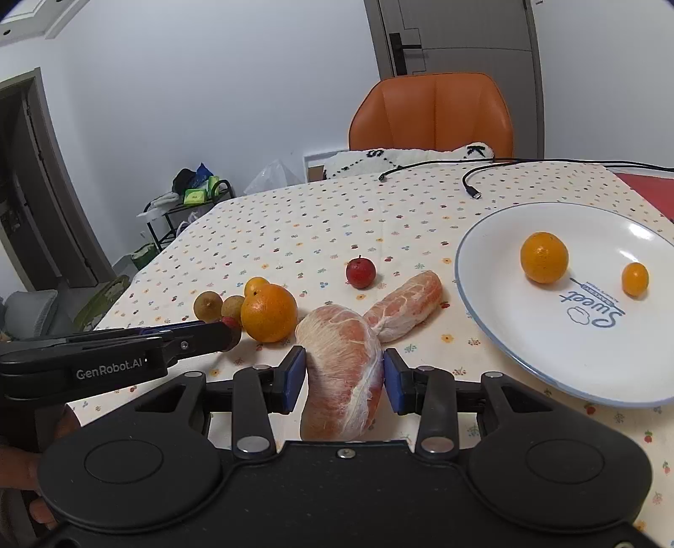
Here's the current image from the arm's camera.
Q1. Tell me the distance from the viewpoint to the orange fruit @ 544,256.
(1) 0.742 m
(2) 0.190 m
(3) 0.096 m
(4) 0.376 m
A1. 2

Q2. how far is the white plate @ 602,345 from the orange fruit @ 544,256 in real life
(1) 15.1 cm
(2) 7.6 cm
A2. 2

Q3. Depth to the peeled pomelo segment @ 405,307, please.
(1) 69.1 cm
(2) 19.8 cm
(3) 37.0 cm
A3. 2

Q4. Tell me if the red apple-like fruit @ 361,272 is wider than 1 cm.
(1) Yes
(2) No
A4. 1

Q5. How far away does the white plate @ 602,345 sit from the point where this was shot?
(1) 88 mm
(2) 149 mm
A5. 2

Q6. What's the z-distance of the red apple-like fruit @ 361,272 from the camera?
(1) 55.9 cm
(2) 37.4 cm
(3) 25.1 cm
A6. 3

